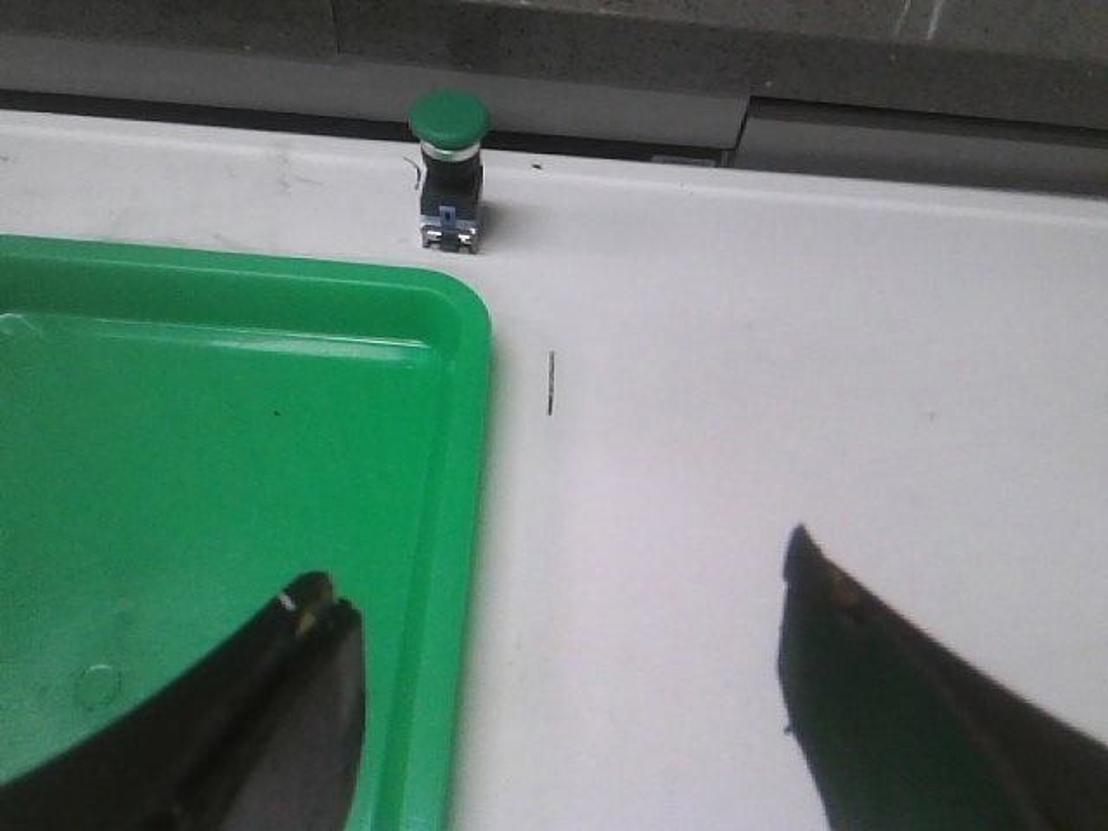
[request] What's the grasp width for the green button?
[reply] 3.6 centimeters
